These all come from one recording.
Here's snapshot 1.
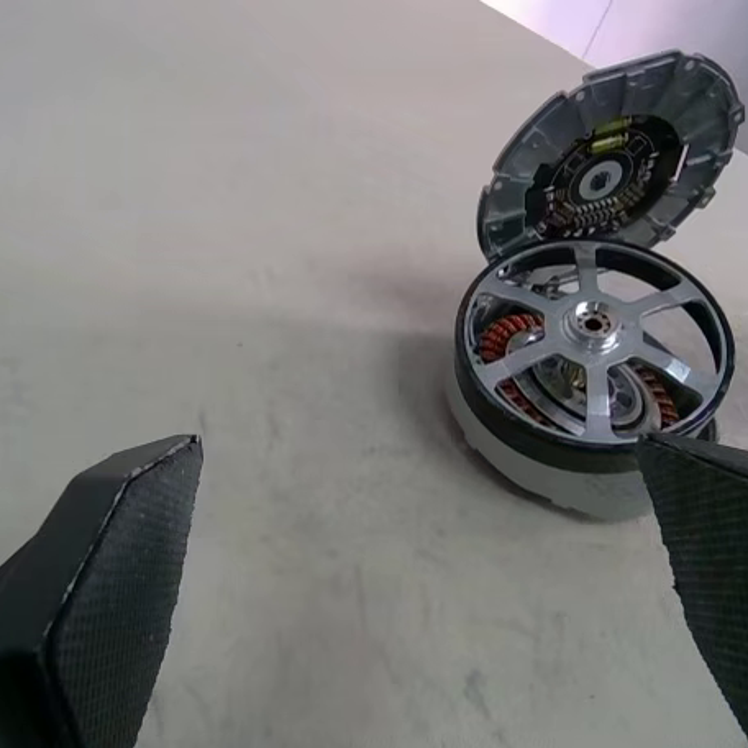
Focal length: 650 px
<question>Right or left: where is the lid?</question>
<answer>right</answer>
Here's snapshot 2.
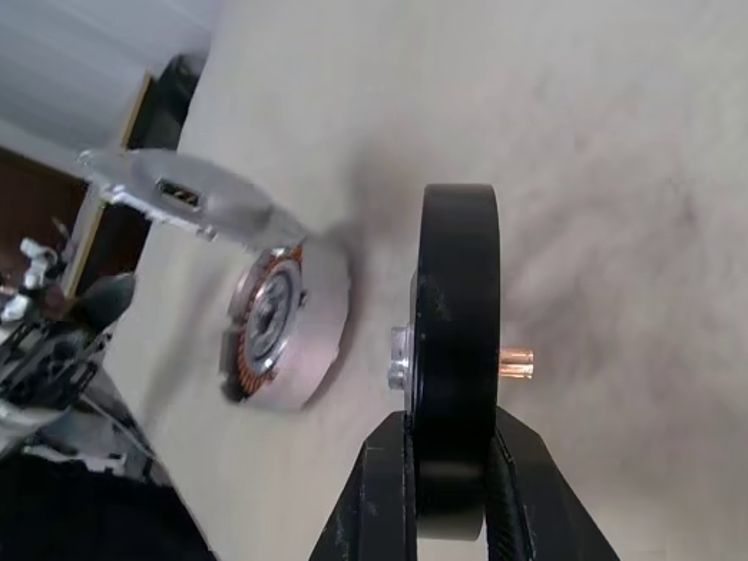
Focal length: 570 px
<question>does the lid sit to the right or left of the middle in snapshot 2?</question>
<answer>left</answer>
